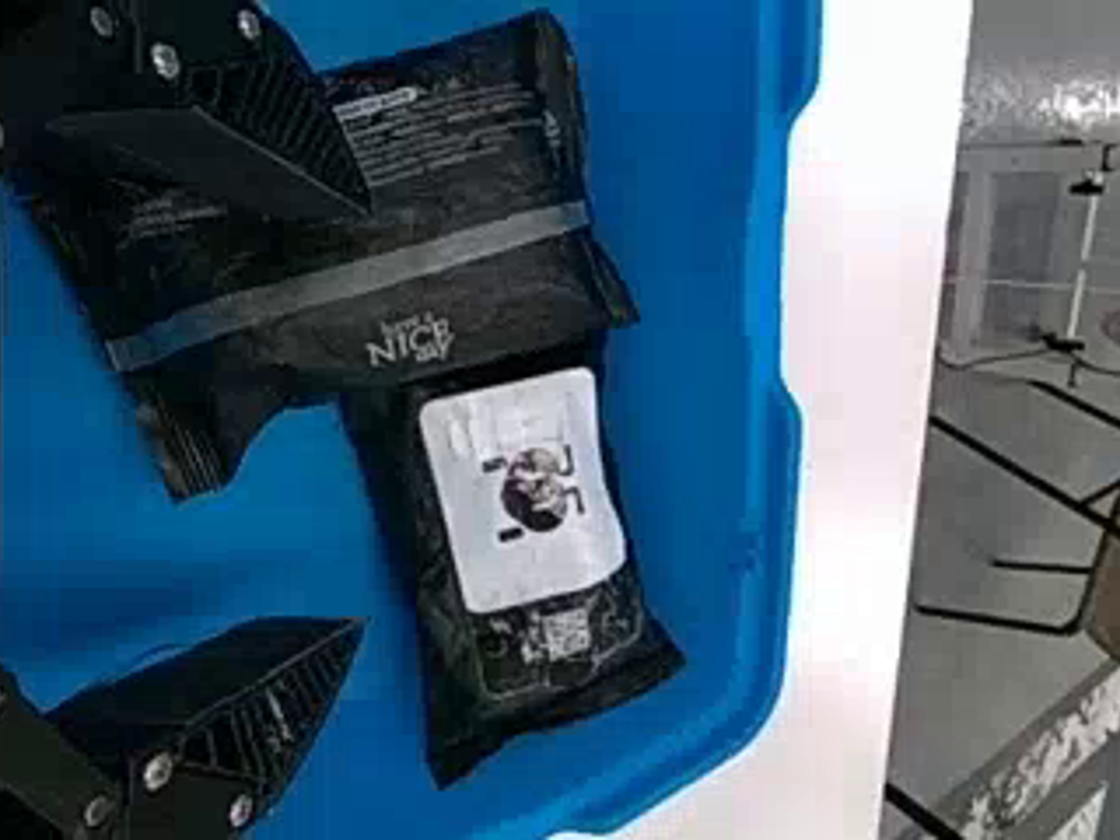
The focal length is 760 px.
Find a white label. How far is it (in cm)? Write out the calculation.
Pixel: (505, 579)
Edge pixels: (503, 387), (549, 595)
Apparent span = sqrt((549 - 503)^2 + (595 - 387)^2) = 213 px
Real span: about 6.4 cm
Distance from the camera = focal length * real span / apparent span = 760 * 6.4 / 213 = 22.8 cm
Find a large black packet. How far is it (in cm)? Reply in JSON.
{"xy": [348, 264], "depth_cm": 18.0}
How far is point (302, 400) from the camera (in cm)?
18.8
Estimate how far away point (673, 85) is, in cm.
21.2
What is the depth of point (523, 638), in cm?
22.5
